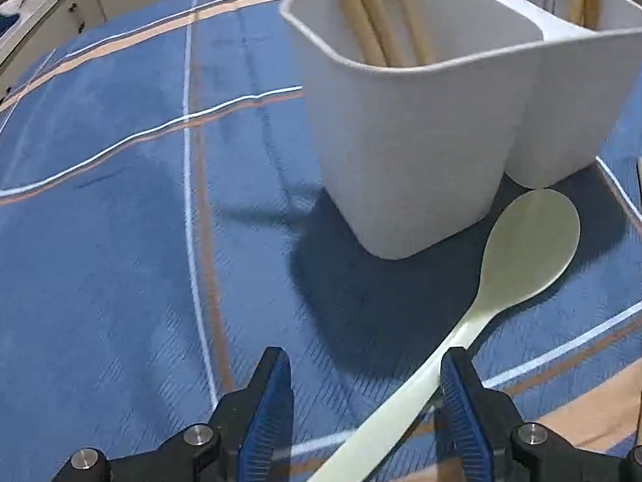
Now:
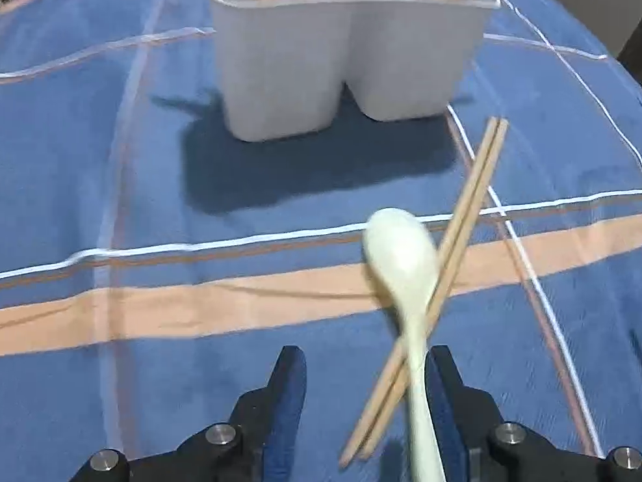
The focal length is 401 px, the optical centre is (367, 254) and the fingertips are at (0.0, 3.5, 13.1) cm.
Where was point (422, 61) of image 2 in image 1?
[589, 108]
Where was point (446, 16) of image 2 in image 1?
[622, 48]
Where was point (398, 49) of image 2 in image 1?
[571, 97]
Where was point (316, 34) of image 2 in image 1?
[499, 96]
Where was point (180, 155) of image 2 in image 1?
[293, 291]
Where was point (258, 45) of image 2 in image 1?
[422, 123]
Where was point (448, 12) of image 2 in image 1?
[625, 42]
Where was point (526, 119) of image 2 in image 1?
out of view
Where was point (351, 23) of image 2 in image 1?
[536, 74]
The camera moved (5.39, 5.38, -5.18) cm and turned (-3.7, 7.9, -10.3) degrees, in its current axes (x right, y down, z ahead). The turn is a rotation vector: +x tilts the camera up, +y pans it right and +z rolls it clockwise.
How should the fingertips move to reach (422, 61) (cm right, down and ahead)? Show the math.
In image 1: (589, 108)
Lens distortion: too large to triangulate
Depth ≈ 20.5 cm
Right of the camera ≈ 3.1 cm
Down from the camera ≈ -10.8 cm
Offset = (right, down, depth) - fingertips = (3.1, -10.8, 20.5) - (0.0, 3.5, 13.1) = (3.1, -14.3, 7.4) cm
Between the fingers? no
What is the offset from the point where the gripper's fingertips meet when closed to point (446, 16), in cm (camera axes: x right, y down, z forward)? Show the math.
In image 1: (622, 48)
Lens distortion: too large to triangulate
Depth ≈ 17.7 cm
Right of the camera ≈ 4.1 cm
Down from the camera ≈ -12.2 cm
Offset = (right, down, depth) - fingertips = (4.1, -12.2, 17.7) - (0.0, 3.5, 13.1) = (4.1, -15.7, 4.6) cm
Between the fingers? no
